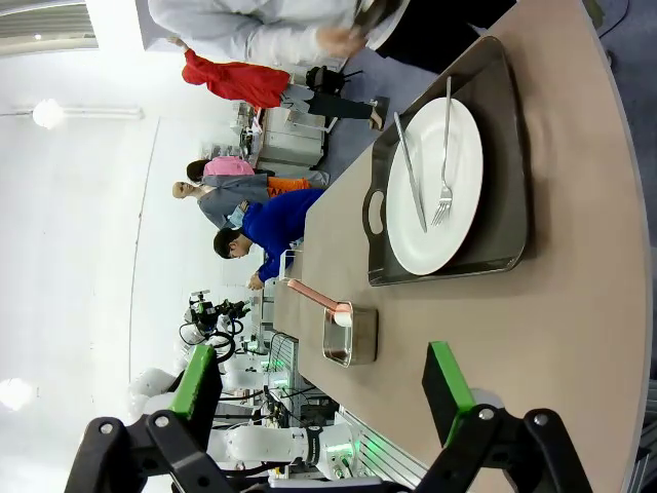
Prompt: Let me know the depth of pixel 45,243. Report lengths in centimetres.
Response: 405.8 centimetres.

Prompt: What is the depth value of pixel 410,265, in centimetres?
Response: 55.1 centimetres.

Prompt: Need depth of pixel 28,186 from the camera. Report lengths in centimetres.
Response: 398.7 centimetres.

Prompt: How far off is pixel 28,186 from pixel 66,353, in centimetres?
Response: 241.8 centimetres.

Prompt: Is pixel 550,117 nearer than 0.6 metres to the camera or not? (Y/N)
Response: Y.

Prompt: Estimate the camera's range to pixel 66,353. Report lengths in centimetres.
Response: 402.0 centimetres.

